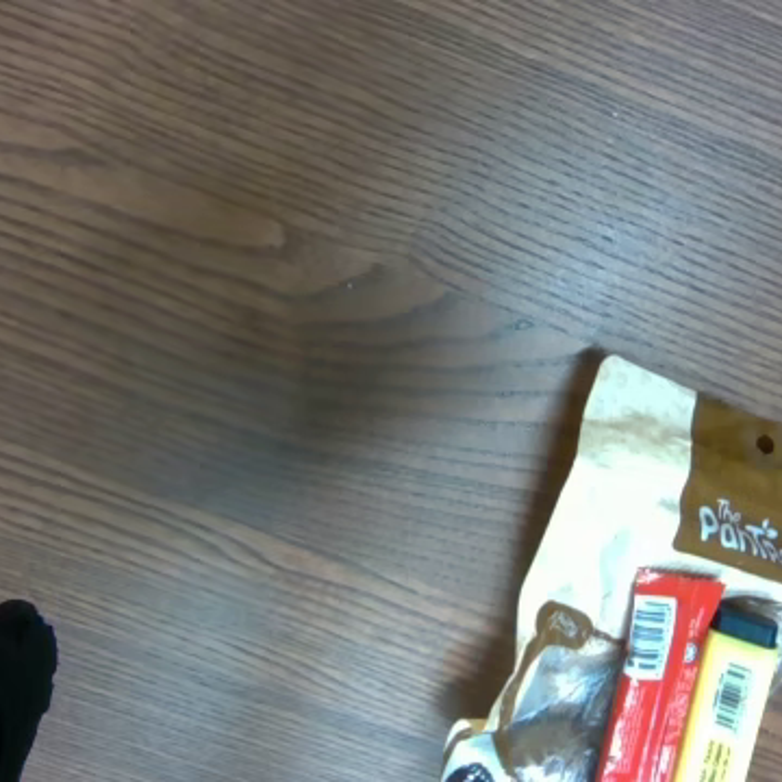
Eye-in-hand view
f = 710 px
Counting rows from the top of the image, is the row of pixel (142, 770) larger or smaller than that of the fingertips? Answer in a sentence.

The row number is larger for pixel (142, 770).

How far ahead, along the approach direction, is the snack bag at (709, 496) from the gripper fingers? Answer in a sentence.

The forward offset of the snack bag at (709, 496) from the gripper's fingertips along the gripper's axis is 147 mm.

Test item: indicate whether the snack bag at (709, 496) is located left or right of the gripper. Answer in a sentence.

Relative to the gripper, the snack bag at (709, 496) is on the right.

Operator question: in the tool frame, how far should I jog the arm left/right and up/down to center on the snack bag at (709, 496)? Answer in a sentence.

It's 111 mm right and 77 mm down in the gripper's frame.

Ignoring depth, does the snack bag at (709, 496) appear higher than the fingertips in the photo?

Yes.

